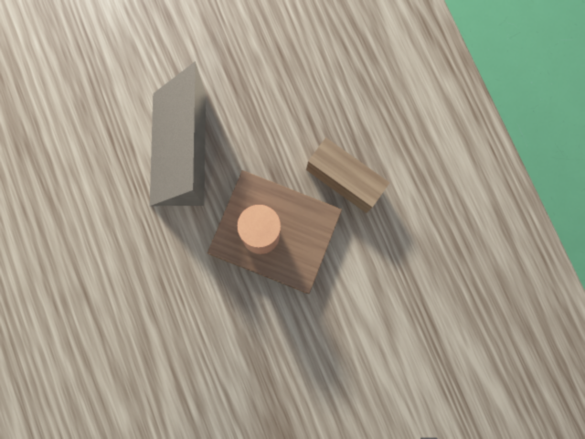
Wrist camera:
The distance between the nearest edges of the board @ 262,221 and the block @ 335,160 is 0.5 in.
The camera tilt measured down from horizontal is 81 degrees.
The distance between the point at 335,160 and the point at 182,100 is 5.3 in.
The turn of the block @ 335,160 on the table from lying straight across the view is 36 degrees.
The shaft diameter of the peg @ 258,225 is 1.3 in.
